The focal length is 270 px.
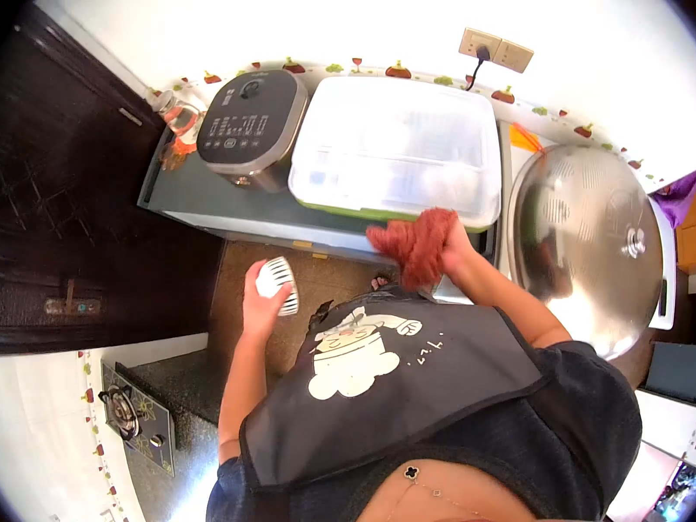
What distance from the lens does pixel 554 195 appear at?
48.3 cm

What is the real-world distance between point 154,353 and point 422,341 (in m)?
1.565

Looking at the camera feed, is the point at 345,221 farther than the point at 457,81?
Yes

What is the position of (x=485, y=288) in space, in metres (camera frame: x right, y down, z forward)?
(0.218, 0.042, 0.387)

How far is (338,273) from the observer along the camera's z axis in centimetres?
157.2

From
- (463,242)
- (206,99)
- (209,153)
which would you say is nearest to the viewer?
(463,242)

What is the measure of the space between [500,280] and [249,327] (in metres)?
0.440

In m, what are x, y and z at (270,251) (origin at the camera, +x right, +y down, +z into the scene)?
(-0.479, -0.057, 1.615)

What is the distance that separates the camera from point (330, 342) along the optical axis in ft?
0.930

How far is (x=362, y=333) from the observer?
0.915 feet

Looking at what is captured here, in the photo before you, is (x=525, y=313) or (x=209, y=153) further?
(x=209, y=153)

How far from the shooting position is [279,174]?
700 millimetres

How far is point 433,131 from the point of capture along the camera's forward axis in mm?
672

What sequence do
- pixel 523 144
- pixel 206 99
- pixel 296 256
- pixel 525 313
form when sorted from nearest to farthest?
pixel 525 313
pixel 523 144
pixel 206 99
pixel 296 256

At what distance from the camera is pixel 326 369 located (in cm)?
24.7

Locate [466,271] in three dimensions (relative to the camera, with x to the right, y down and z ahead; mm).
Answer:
(191, 17, 402)

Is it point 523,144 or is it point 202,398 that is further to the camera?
point 202,398

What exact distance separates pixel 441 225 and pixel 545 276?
0.325 meters

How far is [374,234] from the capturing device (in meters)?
0.511

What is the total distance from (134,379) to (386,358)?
44.14 inches

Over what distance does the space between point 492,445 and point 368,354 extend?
0.473ft

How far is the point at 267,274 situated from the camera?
48.7 centimetres

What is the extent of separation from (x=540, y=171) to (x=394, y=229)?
1.603ft
